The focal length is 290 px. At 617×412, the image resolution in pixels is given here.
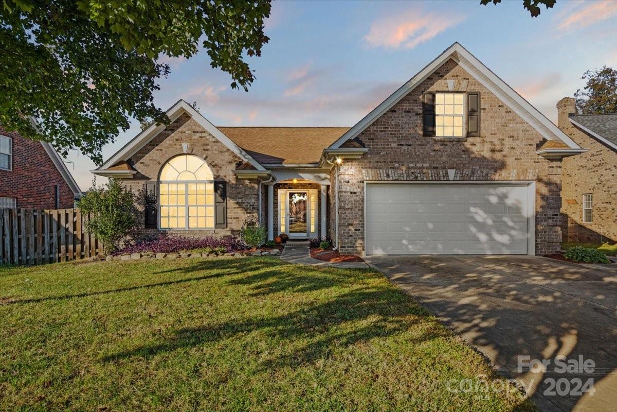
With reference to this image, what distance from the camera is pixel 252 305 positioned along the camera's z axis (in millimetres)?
4934

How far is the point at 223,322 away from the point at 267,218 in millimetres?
8981

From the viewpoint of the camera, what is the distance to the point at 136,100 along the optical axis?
8.02 m

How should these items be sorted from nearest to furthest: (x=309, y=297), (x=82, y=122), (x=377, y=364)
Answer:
(x=377, y=364), (x=309, y=297), (x=82, y=122)

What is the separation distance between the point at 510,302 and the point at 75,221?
12.7 metres

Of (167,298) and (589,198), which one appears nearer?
(167,298)

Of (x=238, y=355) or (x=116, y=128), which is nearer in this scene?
(x=238, y=355)

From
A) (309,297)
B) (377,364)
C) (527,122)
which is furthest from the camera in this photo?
(527,122)

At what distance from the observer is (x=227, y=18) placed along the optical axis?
4.80 metres

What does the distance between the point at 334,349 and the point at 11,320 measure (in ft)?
16.3

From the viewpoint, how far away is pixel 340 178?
975 cm

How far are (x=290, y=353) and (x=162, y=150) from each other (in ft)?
33.3

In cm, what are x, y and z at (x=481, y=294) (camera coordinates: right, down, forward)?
(334, 171, 559)

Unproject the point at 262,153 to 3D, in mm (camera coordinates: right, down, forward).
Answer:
(-2166, -2509, 13766)

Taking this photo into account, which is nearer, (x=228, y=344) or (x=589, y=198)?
(x=228, y=344)

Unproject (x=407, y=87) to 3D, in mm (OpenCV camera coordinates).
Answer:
(3301, -3932, 9594)

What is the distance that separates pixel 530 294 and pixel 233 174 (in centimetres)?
948

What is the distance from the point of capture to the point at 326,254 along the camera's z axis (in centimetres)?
995

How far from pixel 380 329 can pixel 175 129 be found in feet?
34.2

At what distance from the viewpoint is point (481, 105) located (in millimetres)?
9766

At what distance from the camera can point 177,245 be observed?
10.3 m

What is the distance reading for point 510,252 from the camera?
32.5 ft

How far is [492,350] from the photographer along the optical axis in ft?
11.2
